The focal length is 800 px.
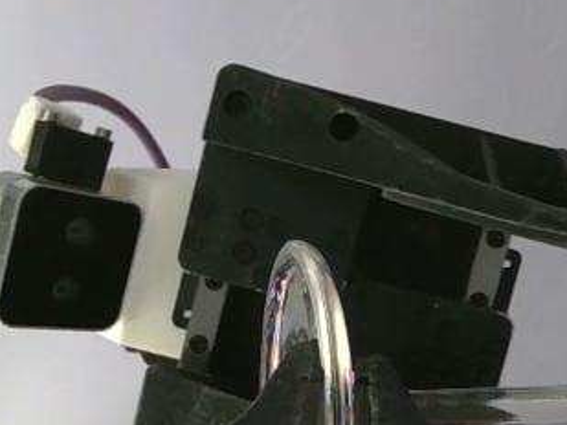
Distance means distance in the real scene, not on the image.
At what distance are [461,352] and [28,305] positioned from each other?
0.411 feet

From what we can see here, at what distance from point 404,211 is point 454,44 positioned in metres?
0.53

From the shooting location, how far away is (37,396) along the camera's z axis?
0.83m

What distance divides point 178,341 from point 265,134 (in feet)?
0.23

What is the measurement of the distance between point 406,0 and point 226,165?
540 mm

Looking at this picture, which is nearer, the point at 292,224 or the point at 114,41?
the point at 292,224

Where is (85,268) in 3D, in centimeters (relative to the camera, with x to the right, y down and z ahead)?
(-5.8, 1.7, 24.1)

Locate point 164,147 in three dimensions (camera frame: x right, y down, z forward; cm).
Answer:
(-10.9, -6.0, 76.0)

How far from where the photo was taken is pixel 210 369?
232mm

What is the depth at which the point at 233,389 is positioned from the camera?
0.22 metres

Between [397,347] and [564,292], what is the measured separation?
614 millimetres

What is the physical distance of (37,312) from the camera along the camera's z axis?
0.768ft

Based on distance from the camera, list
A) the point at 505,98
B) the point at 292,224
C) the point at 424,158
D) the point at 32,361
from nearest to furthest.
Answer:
the point at 424,158 < the point at 292,224 < the point at 505,98 < the point at 32,361

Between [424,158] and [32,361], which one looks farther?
[32,361]

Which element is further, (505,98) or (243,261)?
(505,98)

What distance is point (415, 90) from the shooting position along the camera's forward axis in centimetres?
74.1

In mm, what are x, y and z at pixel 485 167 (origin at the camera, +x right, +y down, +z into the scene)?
(56, -12, 215)

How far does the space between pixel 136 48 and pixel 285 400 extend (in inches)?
26.38

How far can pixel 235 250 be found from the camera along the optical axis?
229 mm

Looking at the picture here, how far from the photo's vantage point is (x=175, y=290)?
0.806 ft

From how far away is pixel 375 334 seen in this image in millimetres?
227

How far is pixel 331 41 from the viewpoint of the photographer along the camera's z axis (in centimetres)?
73.3

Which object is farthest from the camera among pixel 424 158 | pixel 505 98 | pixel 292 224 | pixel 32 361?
pixel 32 361
